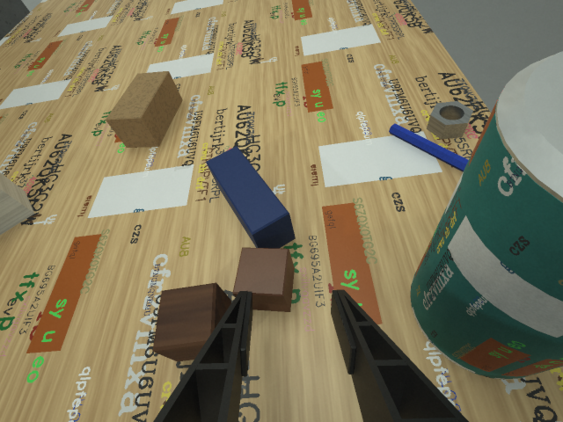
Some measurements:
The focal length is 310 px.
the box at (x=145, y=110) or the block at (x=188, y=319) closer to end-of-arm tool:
block
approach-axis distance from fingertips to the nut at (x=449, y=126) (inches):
3.7
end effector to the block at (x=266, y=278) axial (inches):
0.3
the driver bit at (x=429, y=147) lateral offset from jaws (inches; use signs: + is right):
4.1
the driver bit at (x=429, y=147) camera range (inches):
8.6
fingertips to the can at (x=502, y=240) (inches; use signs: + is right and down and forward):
[1.9, -2.4, -2.4]
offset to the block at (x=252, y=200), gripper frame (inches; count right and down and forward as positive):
[-0.9, -1.6, 1.8]
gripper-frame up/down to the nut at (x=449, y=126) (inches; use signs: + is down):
-3.1
